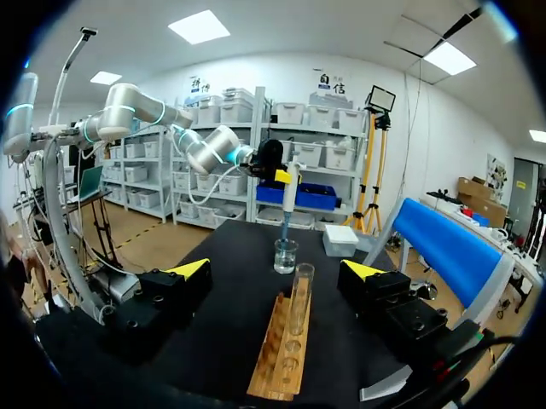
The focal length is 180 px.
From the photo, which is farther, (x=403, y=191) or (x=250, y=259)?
(x=403, y=191)

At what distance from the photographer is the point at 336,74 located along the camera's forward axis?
6.386 feet

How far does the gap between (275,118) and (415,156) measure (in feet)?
6.790

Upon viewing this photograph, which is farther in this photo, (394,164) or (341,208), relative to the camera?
(394,164)

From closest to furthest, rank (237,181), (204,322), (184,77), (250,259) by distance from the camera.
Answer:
(204,322), (250,259), (237,181), (184,77)

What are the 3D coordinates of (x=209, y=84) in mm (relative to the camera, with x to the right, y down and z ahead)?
(-1047, -1780, 2252)

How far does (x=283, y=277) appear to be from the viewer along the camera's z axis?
1.501ft

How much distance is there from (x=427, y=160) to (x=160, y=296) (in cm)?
308.9

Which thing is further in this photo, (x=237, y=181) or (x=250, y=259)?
(x=237, y=181)

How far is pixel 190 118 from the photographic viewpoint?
0.738m

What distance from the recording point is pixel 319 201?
1.797 m

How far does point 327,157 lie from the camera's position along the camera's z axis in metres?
1.716

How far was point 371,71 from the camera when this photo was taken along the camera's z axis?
1.825 m

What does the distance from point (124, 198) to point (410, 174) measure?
15.845ft

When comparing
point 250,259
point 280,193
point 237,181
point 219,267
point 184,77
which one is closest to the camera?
point 219,267

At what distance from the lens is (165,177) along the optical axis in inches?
99.92

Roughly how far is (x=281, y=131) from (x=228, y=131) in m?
1.804

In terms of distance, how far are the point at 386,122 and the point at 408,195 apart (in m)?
1.250

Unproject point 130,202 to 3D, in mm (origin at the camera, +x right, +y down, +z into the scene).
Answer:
(-2660, 61, 2495)

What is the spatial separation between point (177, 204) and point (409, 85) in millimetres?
3947

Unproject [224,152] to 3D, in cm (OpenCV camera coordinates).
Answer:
(-16.6, -14.8, 54.7)

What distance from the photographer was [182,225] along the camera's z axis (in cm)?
232.5

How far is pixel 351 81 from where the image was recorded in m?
1.936
